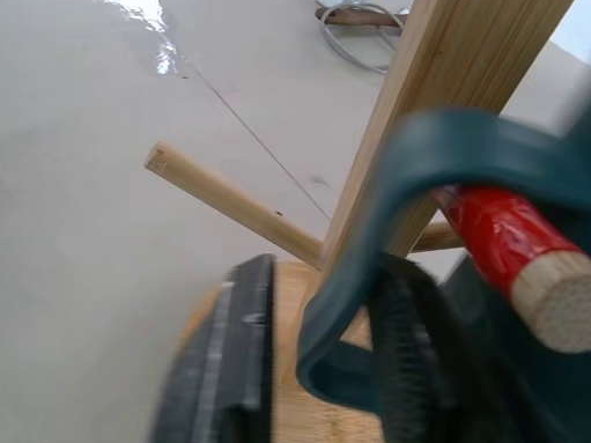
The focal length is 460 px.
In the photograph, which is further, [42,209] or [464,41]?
[42,209]

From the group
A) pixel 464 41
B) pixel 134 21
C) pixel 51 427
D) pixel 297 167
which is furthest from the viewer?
pixel 134 21

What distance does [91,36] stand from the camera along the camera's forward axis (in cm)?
38.8

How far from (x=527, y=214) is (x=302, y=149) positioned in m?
0.287

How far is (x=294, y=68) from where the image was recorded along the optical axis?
0.413 metres

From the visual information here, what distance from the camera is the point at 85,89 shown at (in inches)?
13.44

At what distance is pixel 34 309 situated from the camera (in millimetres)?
229

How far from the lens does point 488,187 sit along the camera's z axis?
2.79 inches

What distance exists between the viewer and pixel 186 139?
0.331 m

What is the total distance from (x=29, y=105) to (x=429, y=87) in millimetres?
316

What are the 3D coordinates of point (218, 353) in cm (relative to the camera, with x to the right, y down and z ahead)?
(-1.2, 2.0, 6.7)

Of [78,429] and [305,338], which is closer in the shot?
[305,338]

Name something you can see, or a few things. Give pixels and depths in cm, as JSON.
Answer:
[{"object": "red-tipped peg", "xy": [503, 235], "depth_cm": 6.4}]

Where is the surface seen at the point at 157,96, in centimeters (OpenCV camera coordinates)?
(-10.9, -9.9, 35.4)

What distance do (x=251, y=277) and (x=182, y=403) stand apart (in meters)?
0.028

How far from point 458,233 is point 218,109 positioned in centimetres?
31.3

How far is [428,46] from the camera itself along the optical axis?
90mm

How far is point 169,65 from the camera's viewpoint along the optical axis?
0.383 meters
